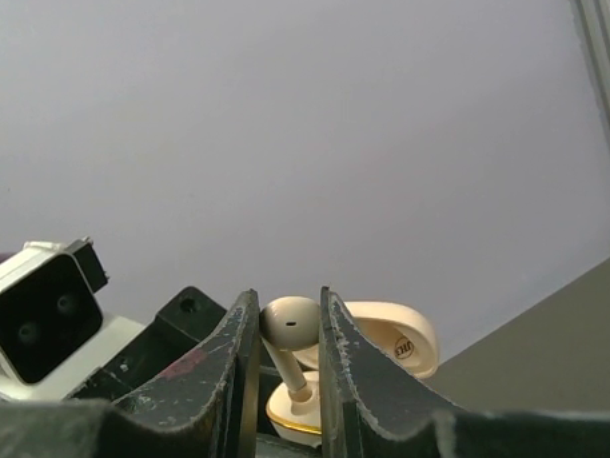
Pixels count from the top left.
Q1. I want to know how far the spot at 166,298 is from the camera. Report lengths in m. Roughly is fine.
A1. About 0.60 metres.

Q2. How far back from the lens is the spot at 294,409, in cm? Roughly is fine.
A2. About 17 centimetres.

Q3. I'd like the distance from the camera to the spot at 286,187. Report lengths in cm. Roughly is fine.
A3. About 63 centimetres.

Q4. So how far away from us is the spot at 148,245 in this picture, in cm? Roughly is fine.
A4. About 59 centimetres.

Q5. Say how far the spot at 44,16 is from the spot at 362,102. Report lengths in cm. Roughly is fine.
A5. About 36 centimetres.

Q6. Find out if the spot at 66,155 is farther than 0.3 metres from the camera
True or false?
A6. True.

